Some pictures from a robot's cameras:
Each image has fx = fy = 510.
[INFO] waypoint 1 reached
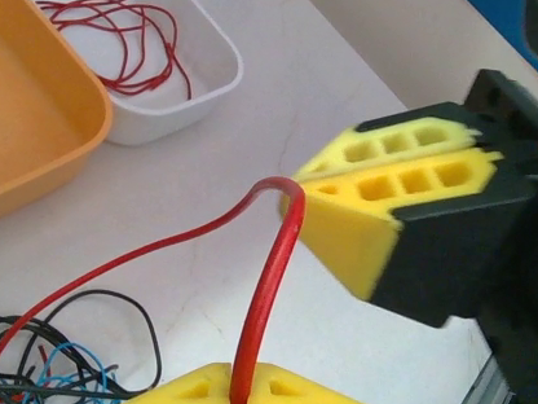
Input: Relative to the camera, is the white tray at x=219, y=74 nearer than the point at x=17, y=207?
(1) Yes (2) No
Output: 2
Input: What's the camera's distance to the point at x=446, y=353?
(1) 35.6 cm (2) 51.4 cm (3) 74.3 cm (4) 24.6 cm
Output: 2
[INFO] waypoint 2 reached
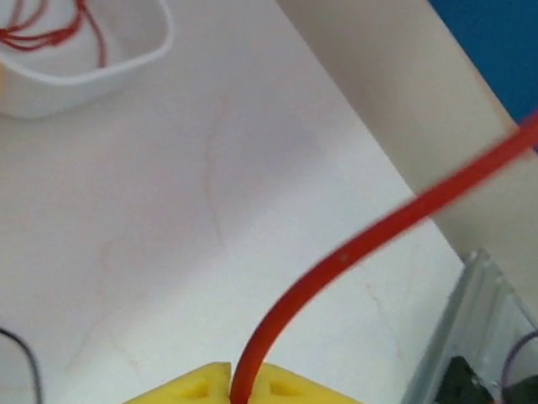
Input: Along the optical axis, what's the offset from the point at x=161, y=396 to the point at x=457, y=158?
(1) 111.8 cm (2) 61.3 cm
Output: 2
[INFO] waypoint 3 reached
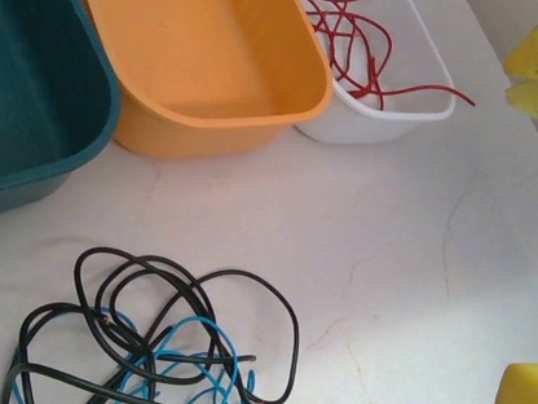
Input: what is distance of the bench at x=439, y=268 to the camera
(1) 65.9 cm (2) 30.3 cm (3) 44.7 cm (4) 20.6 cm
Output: 3
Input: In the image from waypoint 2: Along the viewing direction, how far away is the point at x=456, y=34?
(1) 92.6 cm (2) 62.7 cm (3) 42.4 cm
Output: 2
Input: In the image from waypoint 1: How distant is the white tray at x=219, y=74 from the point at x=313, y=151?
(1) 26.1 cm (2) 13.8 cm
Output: 2
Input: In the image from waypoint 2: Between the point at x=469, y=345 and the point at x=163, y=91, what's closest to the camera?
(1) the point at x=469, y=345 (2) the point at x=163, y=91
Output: 2
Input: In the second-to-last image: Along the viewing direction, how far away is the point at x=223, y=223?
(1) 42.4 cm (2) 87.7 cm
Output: 1
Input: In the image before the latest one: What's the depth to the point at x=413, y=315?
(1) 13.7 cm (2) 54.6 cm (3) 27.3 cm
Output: 2
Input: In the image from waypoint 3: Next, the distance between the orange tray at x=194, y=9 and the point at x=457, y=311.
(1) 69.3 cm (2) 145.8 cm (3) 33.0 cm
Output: 3
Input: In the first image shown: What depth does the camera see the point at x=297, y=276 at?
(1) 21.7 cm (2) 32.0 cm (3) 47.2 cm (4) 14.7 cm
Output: 3
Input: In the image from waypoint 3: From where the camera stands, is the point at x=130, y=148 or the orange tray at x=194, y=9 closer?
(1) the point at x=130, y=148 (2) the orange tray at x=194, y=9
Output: 1
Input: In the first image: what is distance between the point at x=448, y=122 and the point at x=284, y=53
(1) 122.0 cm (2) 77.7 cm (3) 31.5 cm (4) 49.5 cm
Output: 4
